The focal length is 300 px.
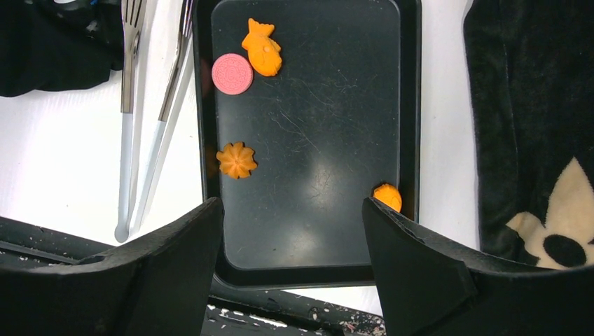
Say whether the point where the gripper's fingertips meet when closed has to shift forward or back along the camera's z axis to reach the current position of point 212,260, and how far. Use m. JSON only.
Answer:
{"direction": "back", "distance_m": 0.022}

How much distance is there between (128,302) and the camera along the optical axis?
6.5 centimetres

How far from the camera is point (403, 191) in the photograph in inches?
13.95

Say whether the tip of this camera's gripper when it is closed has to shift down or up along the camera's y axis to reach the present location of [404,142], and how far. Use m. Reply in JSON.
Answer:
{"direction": "up", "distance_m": 0.047}

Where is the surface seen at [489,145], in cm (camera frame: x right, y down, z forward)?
(22.1, -2.6, 34.4)

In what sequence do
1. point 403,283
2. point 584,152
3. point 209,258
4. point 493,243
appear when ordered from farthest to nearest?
point 493,243
point 584,152
point 209,258
point 403,283

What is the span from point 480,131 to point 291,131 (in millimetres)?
218

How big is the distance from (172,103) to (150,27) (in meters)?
0.09

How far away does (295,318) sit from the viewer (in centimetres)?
38.8

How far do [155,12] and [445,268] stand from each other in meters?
0.38

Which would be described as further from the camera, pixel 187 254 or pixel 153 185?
pixel 153 185

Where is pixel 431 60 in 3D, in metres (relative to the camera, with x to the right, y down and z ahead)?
(0.157, -0.125, 0.347)

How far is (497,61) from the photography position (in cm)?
32.7

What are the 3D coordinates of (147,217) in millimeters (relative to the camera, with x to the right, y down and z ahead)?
(-175, 57, 356)

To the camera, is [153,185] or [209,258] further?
[153,185]

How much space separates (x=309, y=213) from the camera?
36.1 cm

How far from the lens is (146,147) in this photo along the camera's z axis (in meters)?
0.35

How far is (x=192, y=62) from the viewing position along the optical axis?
338 mm

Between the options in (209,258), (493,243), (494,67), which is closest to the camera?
(209,258)

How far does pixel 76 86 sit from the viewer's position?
1.046 feet

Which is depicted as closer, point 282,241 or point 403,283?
point 403,283

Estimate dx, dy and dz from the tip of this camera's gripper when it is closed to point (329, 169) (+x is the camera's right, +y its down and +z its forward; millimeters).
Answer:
(42, -17, 206)

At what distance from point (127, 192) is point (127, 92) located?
0.12 m

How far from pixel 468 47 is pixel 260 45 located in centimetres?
23.4

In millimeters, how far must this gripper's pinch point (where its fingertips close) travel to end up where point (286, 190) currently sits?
208

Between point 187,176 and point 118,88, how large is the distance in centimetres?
12.4

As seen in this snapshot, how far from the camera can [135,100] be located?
34.0cm
